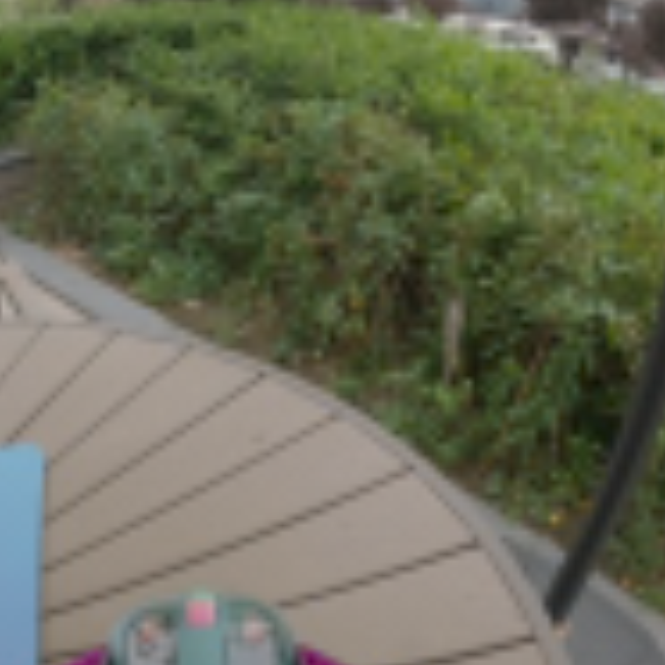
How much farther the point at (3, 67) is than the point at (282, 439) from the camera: 251.1 centimetres.
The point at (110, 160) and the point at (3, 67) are 134.6 centimetres apart.
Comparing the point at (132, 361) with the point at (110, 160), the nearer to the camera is the point at (132, 361).
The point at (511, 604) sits 30.9 centimetres from the camera.
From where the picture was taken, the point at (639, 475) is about 72.0 centimetres away.
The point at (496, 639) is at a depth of 28.8 centimetres.
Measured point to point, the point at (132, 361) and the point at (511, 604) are 34.3 centimetres apart.
